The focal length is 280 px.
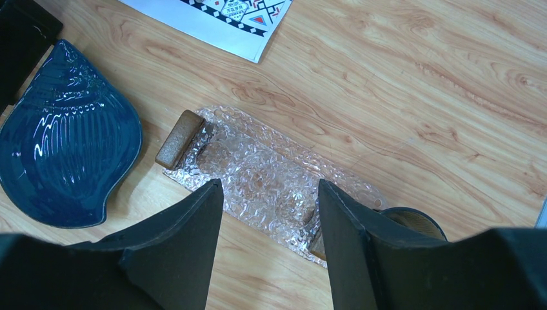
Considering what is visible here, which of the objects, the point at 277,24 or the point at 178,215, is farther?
the point at 277,24

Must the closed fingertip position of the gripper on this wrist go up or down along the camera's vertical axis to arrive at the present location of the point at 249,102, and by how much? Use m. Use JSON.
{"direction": "up", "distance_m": 0.083}

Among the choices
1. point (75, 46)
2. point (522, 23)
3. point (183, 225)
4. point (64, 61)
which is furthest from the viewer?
point (522, 23)

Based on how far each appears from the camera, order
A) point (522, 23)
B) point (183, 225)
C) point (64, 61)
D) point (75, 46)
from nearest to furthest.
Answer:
point (183, 225), point (64, 61), point (75, 46), point (522, 23)

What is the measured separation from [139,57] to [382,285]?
38.1 cm

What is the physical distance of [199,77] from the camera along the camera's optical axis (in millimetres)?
353

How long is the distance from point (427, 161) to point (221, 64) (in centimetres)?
29.2

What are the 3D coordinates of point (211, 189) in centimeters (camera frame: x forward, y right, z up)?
(12.5, -2.7, -1.6)

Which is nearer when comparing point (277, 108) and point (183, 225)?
point (183, 225)

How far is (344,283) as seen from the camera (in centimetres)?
9.5

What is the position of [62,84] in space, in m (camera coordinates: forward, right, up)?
(0.320, -0.244, 0.080)

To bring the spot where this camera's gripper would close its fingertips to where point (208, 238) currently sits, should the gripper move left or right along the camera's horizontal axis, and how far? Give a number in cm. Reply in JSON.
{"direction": "left", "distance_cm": 2.0}

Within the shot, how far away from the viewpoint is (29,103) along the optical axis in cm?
31.3

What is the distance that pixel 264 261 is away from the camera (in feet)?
1.095

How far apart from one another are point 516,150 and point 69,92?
56.2cm

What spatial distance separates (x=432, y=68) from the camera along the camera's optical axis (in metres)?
0.366

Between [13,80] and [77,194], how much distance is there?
6.50 inches

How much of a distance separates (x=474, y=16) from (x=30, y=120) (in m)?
0.577

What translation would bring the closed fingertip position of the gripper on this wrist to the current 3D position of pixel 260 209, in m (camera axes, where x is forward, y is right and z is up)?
(0.187, -0.006, -0.050)

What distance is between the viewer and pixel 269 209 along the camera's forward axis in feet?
1.105

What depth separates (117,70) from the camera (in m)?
0.351

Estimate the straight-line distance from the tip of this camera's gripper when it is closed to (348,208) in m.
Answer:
0.060

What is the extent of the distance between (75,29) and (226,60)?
0.656 feet

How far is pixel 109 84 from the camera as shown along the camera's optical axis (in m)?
0.319

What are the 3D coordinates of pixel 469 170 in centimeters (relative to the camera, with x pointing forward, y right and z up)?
(35.3, 25.6, -2.2)

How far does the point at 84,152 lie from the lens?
31.9cm

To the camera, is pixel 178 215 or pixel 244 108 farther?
pixel 244 108
